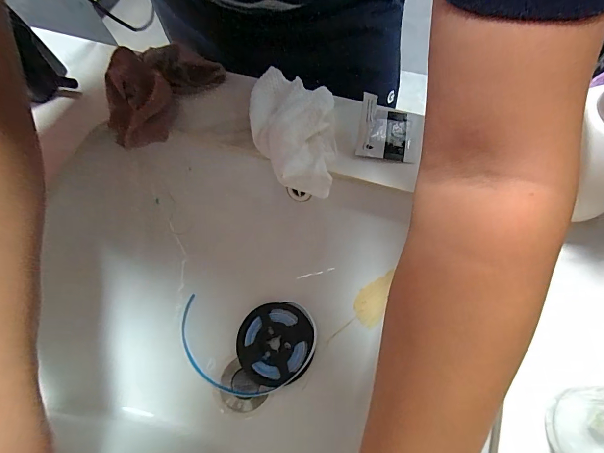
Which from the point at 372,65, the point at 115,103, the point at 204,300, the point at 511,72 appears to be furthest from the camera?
the point at 372,65

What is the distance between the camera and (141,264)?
0.423 metres

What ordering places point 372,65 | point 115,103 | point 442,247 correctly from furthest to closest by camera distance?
1. point 372,65
2. point 115,103
3. point 442,247

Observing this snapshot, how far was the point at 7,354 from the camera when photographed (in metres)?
0.245

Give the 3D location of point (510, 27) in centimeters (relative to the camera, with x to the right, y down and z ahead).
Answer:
(9.3, -8.8, 14.3)

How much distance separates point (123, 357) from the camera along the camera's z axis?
38.8 centimetres

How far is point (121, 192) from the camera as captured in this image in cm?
42.1

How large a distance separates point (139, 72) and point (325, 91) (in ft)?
0.617

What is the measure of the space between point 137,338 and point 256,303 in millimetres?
137

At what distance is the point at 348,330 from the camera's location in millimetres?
393

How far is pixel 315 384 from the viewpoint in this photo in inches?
15.33

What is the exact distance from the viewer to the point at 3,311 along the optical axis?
0.824 feet

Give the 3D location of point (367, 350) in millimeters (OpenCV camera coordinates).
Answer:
(75, 139, 376)

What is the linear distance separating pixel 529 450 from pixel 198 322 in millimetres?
357

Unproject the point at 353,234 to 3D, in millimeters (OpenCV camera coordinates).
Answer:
(64, 10, 410)

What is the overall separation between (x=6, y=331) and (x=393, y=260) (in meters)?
0.334

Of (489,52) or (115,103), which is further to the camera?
(115,103)

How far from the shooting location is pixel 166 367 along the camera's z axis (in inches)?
15.89

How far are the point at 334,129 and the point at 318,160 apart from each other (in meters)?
0.053

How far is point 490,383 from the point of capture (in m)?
0.173

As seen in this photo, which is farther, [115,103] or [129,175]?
[129,175]

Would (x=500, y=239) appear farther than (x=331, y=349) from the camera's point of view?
No

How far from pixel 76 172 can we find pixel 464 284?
16.25 inches
